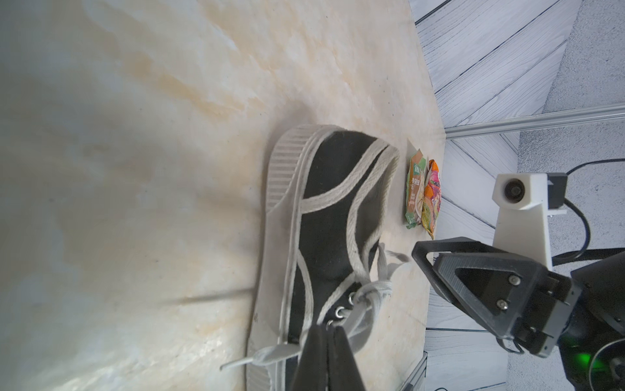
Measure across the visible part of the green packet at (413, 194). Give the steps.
Actual size ≈ 14.9 cm
Edge pixels: (411, 227), (418, 150)
Size in the image = √((418 − 411)² + (227 − 150)²) = 77 px
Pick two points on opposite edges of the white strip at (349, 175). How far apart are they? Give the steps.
Actual size ≈ 5.7 cm
Edge pixels: (305, 213), (379, 152)
Size in the image = √((379 − 305)² + (213 − 152)²) = 96 px
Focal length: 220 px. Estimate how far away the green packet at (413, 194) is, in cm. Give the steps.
Depth = focal length × actual size / size in the image = 220 × 14.9 / 77 = 42.6 cm
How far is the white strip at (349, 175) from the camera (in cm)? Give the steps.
Depth = focal length × actual size / size in the image = 220 × 5.7 / 96 = 13.1 cm
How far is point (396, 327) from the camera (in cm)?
44.6
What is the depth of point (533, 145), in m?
0.668
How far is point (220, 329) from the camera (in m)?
0.142
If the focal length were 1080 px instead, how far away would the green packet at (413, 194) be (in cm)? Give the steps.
Depth = focal length × actual size / size in the image = 1080 × 14.9 / 77 = 209.0 cm
